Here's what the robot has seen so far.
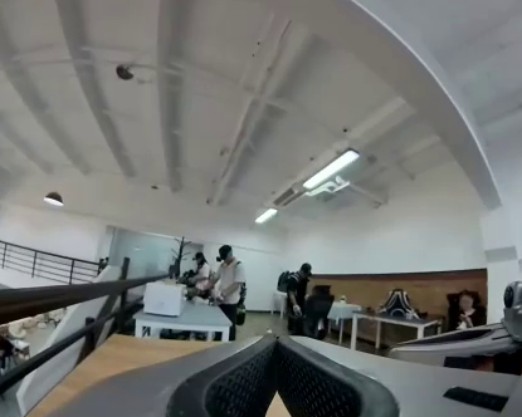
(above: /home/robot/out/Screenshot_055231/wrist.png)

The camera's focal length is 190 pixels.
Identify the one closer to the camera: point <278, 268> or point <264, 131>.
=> point <264, 131>
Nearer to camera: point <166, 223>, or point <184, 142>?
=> point <184, 142>
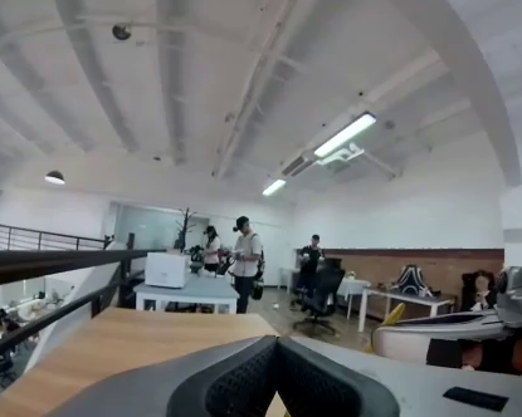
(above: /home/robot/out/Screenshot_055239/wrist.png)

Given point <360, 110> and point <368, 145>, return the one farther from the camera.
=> point <368, 145>
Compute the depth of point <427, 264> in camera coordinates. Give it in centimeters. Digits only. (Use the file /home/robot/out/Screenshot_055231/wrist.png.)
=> 219
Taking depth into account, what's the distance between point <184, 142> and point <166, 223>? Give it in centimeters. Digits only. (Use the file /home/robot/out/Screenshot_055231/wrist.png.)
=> 276
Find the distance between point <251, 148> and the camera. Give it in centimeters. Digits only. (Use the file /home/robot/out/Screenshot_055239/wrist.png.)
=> 423
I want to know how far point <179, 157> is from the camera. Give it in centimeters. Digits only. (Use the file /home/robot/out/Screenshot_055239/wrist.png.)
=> 512
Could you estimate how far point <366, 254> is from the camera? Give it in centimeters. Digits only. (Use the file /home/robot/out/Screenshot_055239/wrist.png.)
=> 332
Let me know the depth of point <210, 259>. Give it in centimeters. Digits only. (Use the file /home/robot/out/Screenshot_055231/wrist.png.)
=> 542
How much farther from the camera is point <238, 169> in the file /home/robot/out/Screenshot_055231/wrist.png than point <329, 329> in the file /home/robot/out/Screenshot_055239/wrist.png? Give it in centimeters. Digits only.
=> 176
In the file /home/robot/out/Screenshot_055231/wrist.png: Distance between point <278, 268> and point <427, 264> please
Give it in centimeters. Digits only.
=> 439
